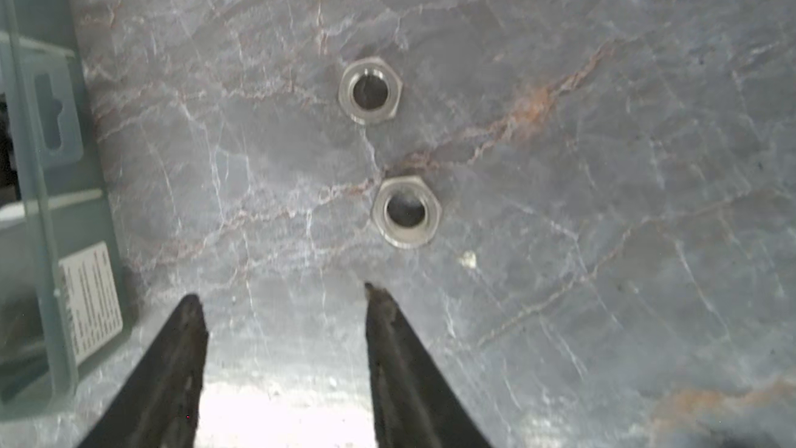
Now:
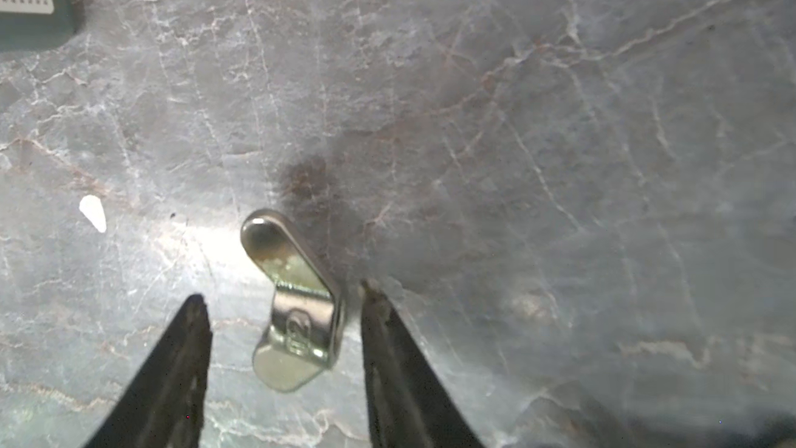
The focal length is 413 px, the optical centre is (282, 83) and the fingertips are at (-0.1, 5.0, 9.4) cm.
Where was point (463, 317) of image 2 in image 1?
out of view
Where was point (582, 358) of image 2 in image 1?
out of view
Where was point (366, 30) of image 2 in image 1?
[331, 328]
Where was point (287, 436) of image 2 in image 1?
out of view
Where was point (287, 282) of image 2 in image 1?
out of view
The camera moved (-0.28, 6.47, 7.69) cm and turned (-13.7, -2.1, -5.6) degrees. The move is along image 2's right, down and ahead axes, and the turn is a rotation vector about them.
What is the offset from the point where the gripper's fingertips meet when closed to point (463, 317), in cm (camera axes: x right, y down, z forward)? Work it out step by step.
Same point in image 1: out of view, so can't triangulate
Estimated depth ≈ 10.4 cm
Right of the camera ≈ 4.5 cm
Down from the camera ≈ 5.5 cm
From the fingertips = (right, down, depth) − fingertips = (4.5, 5.5, 10.4) − (-0.1, 5.0, 9.4) = (4.6, 0.5, 1.0) cm
Between the fingers? maybe
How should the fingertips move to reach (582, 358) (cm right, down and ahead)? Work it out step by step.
Same point in image 1: out of view, so can't triangulate
Estimated depth ≈ 9.7 cm
Right of the camera ≈ 7.0 cm
Down from the camera ≈ 6.1 cm
From the fingertips = (right, down, depth) − fingertips = (7.0, 6.1, 9.7) − (-0.1, 5.0, 9.4) = (7.1, 1.1, 0.3) cm
Between the fingers? no
